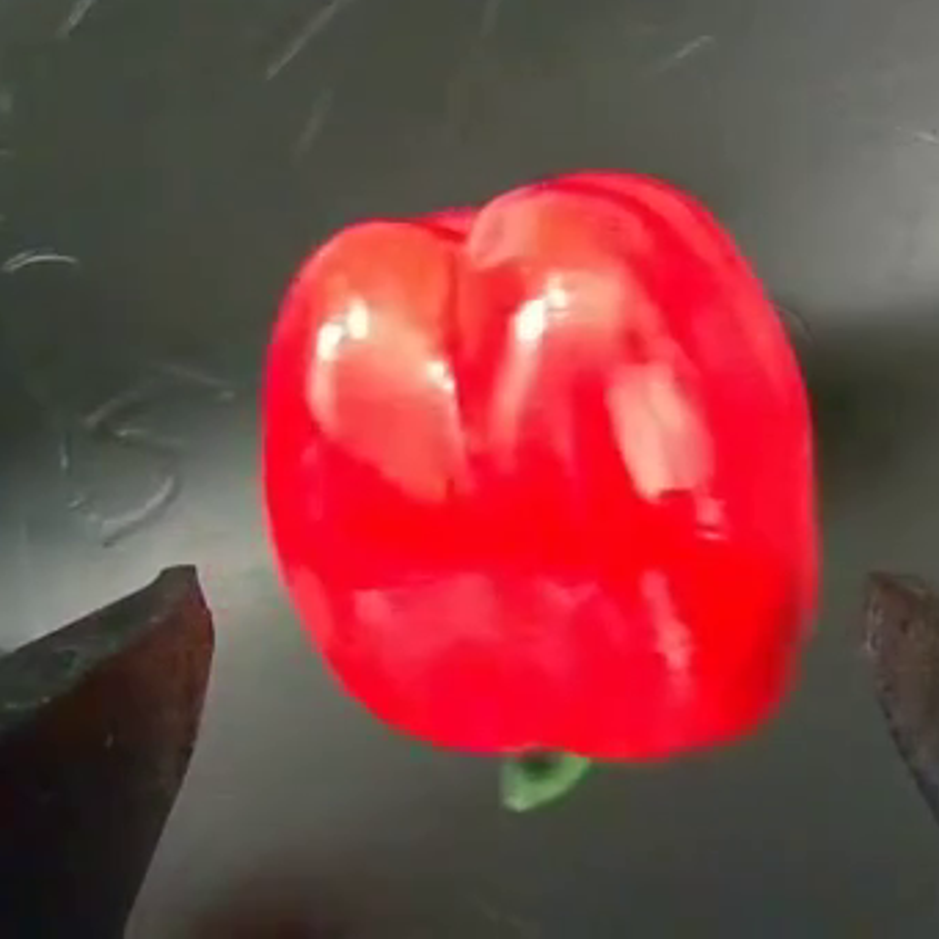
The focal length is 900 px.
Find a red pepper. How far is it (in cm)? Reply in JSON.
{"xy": [535, 458], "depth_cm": 10.3}
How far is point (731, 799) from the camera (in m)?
0.181
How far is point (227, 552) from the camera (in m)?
0.190
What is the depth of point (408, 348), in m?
0.106
